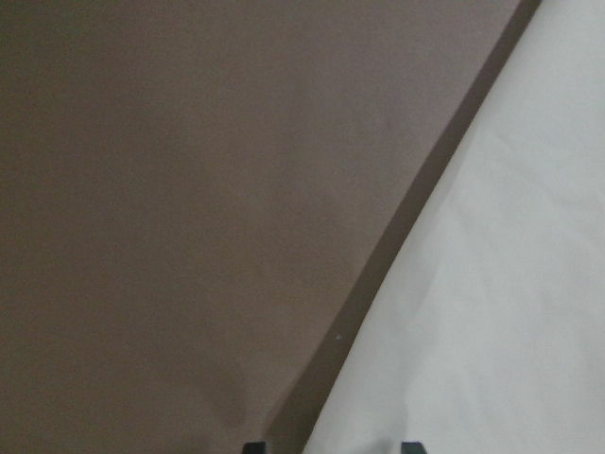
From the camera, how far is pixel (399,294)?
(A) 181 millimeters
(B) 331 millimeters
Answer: A
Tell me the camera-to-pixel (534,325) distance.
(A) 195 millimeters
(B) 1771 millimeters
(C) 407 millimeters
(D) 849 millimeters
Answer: A
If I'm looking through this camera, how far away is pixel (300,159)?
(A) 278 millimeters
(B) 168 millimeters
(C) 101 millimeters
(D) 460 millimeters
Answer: B
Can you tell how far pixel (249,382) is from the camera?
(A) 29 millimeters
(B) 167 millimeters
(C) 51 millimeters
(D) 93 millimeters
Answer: B
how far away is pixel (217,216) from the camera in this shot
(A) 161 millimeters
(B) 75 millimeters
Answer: A
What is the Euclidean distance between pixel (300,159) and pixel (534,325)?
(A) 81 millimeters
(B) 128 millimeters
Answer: B
